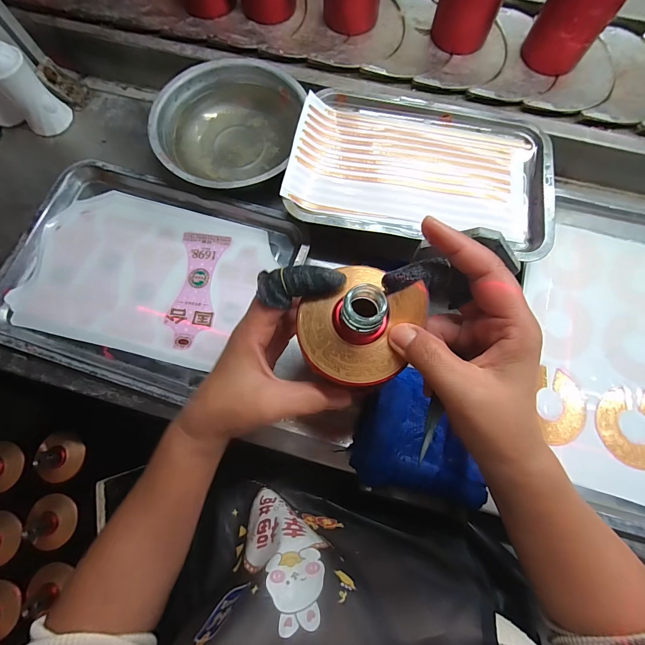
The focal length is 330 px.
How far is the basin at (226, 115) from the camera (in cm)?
42.3
